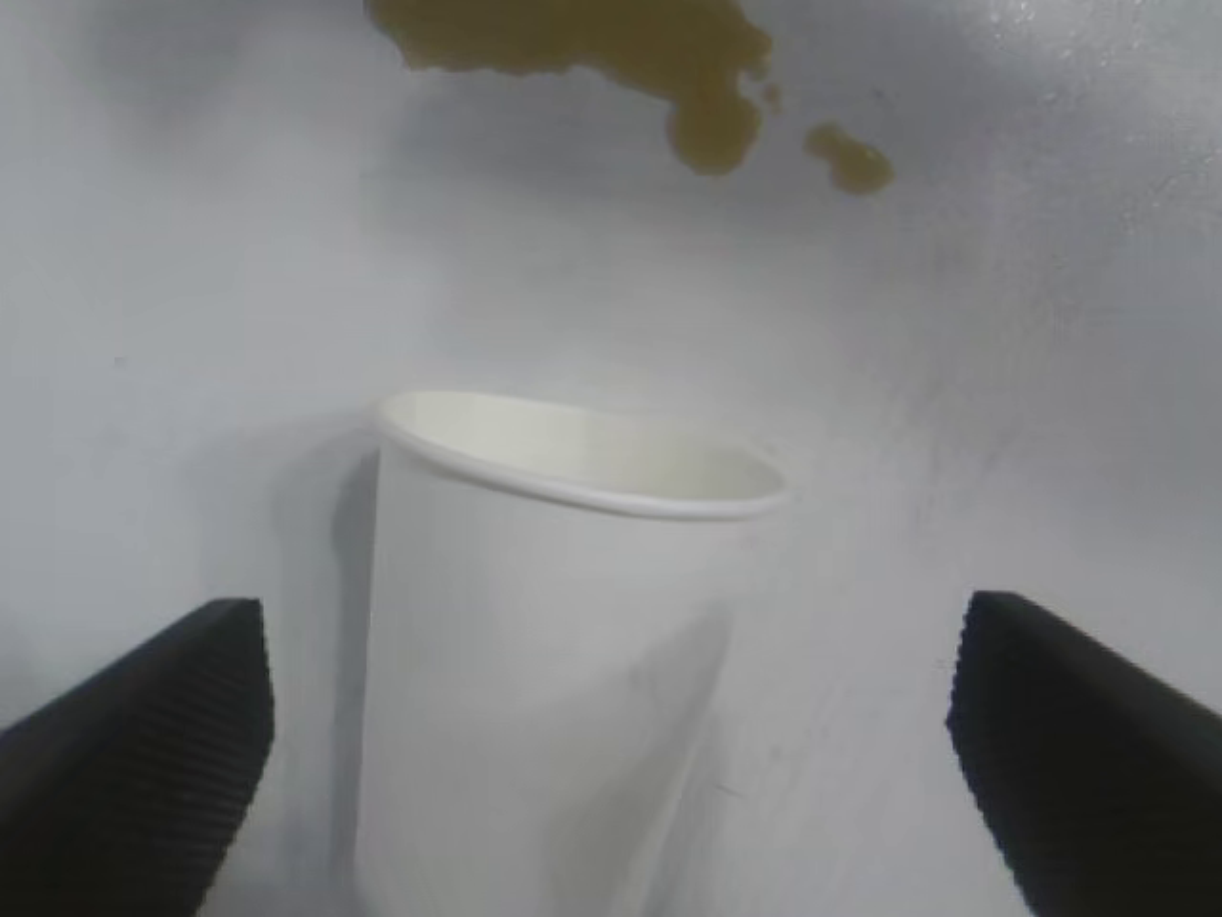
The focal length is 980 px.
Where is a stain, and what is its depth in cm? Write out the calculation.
Pixel: (863, 170)
Edges: (817, 128), (879, 190)
Apparent span = sqrt((879 - 817)^2 + (190 - 128)^2) = 88 px
Physical span ≈ 1.8 cm
Distance = focal length * physical span / apparent span = 980 * 1.8 / 88 = 20.0 cm
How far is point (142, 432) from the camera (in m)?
0.203
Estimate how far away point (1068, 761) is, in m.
0.099
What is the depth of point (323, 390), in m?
0.204
